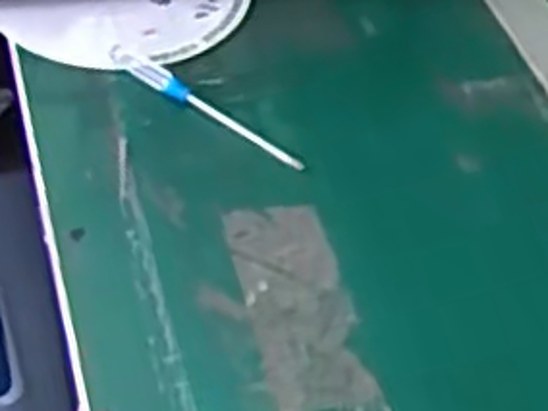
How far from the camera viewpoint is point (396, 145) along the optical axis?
64.0 cm

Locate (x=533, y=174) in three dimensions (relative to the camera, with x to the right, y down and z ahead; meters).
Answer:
(0.141, -0.017, 0.635)

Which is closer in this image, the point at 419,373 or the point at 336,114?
the point at 419,373

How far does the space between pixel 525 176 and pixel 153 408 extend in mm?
250

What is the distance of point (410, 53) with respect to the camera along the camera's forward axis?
700mm

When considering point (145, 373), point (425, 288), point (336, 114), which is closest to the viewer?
point (145, 373)

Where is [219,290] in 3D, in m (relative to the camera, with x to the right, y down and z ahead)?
(-0.026, 0.040, 0.554)

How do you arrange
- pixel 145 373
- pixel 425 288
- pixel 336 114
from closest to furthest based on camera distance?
pixel 145 373, pixel 425 288, pixel 336 114

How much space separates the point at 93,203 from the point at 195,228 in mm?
53

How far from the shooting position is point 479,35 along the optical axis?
719 mm

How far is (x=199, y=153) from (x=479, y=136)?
0.162 meters

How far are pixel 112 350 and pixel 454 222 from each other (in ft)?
0.639

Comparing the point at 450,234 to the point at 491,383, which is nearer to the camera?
the point at 491,383

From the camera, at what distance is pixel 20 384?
1.117 m

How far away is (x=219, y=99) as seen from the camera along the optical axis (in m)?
0.646

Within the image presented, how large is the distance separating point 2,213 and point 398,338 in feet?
1.672

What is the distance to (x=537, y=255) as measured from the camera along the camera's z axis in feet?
1.950

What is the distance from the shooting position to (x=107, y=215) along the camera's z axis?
57.4 centimetres

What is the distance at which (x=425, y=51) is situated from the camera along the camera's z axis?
2.302ft

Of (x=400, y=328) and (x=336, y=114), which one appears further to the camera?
(x=336, y=114)

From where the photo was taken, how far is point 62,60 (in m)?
0.653

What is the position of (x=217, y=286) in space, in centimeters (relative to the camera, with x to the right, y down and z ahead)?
(-2.7, 3.9, 55.5)

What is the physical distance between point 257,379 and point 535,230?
177 mm
